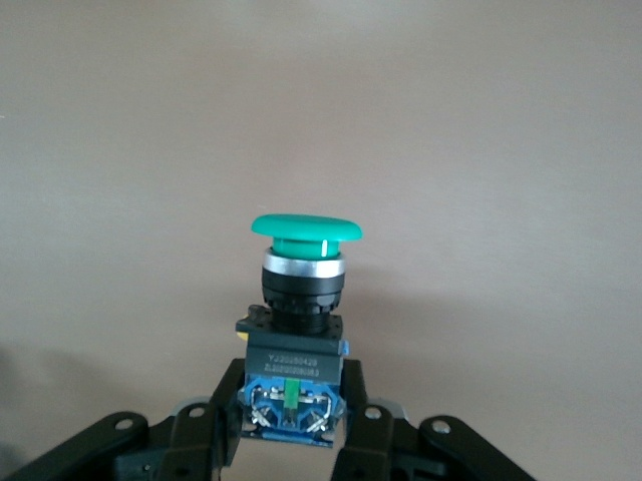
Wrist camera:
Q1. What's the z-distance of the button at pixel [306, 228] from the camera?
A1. 12.8 cm.

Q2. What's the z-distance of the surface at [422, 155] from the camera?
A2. 32.5 cm.

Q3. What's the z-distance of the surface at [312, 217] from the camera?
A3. 14.2 cm.

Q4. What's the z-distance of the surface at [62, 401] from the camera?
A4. 38.6 cm.

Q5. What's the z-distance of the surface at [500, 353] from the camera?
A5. 30.4 cm.

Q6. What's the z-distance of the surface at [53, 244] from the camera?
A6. 39.9 cm.

